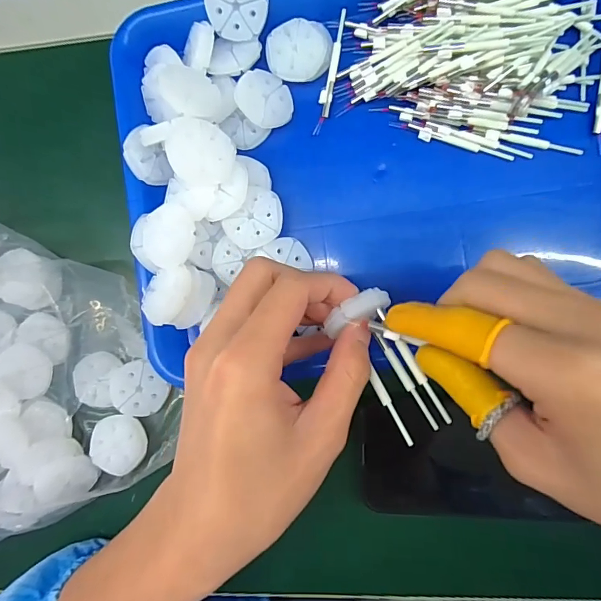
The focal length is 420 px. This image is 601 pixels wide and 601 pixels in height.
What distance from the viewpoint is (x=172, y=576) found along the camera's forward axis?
0.196 meters

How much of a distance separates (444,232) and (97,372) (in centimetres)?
25.7

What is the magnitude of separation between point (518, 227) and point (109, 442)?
30.5cm

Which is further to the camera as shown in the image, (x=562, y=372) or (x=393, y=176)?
(x=393, y=176)

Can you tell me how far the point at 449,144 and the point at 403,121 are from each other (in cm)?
3.3

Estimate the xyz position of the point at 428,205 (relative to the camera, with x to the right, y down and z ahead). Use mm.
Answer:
(85, -63, 269)

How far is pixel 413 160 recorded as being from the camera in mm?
266

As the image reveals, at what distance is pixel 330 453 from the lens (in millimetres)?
194

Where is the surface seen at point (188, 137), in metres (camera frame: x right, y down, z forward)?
(-0.064, -0.094, 0.236)

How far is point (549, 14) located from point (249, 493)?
1.030 feet

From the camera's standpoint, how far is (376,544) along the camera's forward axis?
36.0cm

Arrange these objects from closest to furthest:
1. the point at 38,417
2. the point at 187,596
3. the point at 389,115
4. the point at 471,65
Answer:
the point at 187,596
the point at 471,65
the point at 389,115
the point at 38,417

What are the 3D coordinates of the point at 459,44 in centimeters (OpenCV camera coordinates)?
(9.5, -15.2, 23.8)

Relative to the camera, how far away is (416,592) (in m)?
0.346

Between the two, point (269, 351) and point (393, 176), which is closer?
point (269, 351)

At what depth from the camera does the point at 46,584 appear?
27.2cm

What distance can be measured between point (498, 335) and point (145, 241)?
0.659 feet

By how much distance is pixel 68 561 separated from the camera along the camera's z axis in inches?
11.16

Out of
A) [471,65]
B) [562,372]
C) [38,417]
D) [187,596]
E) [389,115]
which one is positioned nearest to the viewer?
[562,372]

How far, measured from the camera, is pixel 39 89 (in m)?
0.356

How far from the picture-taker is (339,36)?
0.265 metres

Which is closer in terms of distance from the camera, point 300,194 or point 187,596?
point 187,596

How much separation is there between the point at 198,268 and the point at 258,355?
114 mm
